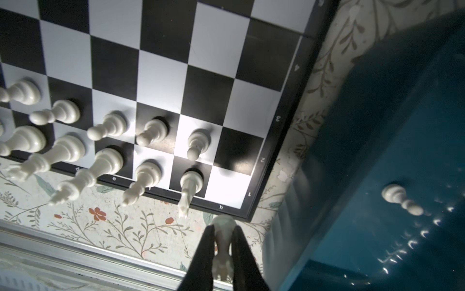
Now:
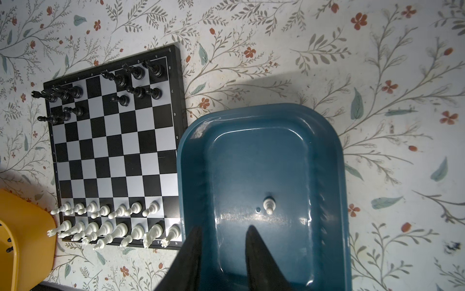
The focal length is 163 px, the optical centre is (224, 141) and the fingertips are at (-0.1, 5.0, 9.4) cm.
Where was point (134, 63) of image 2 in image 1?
out of view
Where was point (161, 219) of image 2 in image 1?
[204, 164]
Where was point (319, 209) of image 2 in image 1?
out of view
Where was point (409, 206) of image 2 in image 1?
out of view
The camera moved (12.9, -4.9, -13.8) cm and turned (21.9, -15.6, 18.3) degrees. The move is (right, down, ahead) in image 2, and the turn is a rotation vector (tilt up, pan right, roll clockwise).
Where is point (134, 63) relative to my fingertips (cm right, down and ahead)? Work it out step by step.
Same point in image 1: out of view, so can't triangulate
Depth ~ 25.1 cm
Right of the camera ~ -13.9 cm
Down from the camera ~ -11.2 cm
From the fingertips = (right, down, depth) - fingertips = (-13.9, -11.2, 25.1) - (-0.1, 5.0, 9.4) = (-13.8, -16.2, 15.7) cm
Would closing now pinch that exact spot? no
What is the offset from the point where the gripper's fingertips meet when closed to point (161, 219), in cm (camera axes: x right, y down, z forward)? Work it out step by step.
Same point in image 1: (204, 164)
Lens distortion: small
Without the rotation = (204, 164) rotated by (-21.9, 15.6, -18.3) degrees = (270, 233)
Shift in x = 270 - 161 = 109 px
Pixels from centre = 270 - 224 = 46 px
Depth = (focal length * move right - pixels from centre * move ahead) / shift = (163 * 12.9 - 46 * (-13.8)) / 109 = (2102.7 - (-634.8)) / 109 = 2737.5 / 109 = 25.1 cm
Right of the camera ~ -9.7 cm
Down from the camera ~ 11.2 cm
From the fingertips = (right, down, depth) - fingertips = (-9.7, 11.2, 25.1) - (-0.1, 5.0, 9.4) = (-9.6, 6.2, 15.7) cm
Would closing now pinch that exact spot? no
